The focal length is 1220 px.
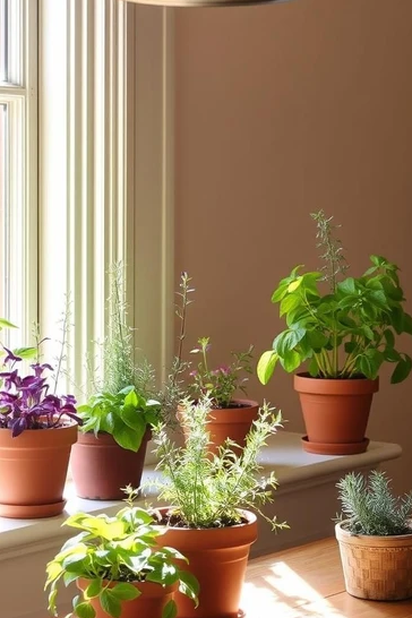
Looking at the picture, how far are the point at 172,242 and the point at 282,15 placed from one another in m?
0.77

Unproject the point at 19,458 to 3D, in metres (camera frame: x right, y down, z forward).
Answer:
(-0.36, 0.29, 2.37)

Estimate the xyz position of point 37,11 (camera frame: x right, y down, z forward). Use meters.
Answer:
(-0.39, -0.68, 2.81)

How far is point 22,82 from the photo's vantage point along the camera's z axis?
2.80 metres

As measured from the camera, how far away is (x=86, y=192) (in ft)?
9.21

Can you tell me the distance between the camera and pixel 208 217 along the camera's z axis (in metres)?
3.13

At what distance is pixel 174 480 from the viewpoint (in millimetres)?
1831

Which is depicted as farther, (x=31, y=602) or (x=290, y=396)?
(x=290, y=396)

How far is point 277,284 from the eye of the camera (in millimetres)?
3352

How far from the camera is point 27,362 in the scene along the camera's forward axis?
110 inches

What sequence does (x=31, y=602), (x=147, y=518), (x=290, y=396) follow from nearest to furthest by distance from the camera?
(x=147, y=518) → (x=31, y=602) → (x=290, y=396)

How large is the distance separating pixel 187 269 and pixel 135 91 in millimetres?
483

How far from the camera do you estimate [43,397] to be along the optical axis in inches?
101

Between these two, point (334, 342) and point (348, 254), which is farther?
point (348, 254)

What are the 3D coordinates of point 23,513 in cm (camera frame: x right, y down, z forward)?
(-36, 40, 241)

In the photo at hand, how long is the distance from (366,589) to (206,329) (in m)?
1.25

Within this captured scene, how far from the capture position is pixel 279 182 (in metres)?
3.33

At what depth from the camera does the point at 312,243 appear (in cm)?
345

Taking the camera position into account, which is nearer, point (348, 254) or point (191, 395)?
point (191, 395)

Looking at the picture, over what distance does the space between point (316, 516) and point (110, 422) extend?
2.37 ft

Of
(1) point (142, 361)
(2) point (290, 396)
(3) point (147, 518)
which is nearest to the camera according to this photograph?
(3) point (147, 518)

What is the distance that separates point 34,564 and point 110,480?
24cm

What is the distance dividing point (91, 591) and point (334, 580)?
586mm
